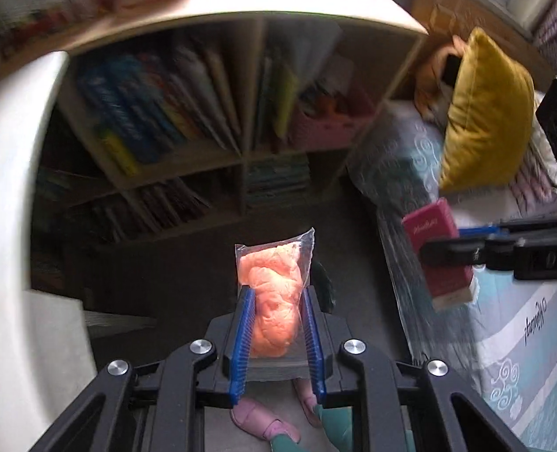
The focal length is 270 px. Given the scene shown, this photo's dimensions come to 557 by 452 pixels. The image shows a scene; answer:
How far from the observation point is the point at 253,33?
0.295m

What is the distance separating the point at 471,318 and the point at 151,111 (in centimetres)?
81.9

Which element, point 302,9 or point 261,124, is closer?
point 302,9

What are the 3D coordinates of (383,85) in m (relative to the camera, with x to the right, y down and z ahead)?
(0.218, -0.295, 0.484)

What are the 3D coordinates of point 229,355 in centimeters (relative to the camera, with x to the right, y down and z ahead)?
(-1.5, 3.8, 7.3)

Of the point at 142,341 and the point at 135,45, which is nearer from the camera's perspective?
the point at 135,45

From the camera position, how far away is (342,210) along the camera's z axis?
39.97 inches

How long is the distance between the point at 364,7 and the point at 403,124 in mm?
369

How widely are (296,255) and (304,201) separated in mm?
830

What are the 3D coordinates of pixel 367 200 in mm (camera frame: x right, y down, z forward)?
(304, -90, 898)

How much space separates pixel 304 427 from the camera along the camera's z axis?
719 mm

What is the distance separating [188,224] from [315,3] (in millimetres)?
772

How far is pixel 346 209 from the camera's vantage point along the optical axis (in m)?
1.020

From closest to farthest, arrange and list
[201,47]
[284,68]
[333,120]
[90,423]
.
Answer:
1. [90,423]
2. [201,47]
3. [284,68]
4. [333,120]

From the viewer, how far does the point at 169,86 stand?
0.412 m

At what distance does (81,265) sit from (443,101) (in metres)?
1.066

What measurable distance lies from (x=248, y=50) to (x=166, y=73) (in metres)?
0.157

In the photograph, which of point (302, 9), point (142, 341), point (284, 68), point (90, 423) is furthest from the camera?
point (142, 341)

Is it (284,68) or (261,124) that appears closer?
(284,68)

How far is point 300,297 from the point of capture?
0.116m

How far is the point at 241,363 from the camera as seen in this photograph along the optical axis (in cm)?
7.6

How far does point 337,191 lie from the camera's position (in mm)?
1040

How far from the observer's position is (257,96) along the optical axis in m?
0.442
